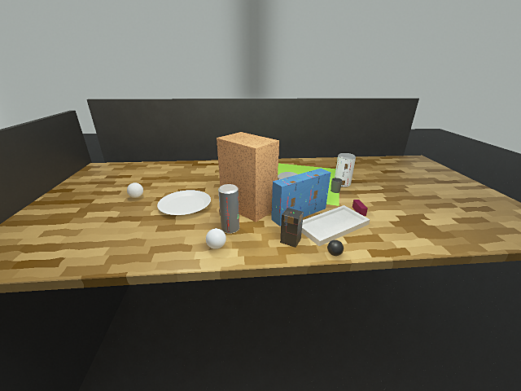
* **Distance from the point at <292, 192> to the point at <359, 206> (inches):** 9.5 inches
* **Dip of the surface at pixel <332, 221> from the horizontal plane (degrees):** 0 degrees
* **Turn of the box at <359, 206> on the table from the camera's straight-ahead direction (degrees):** 6 degrees
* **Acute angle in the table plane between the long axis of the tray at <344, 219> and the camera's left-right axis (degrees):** 31 degrees
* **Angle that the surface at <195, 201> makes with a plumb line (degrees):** 90 degrees
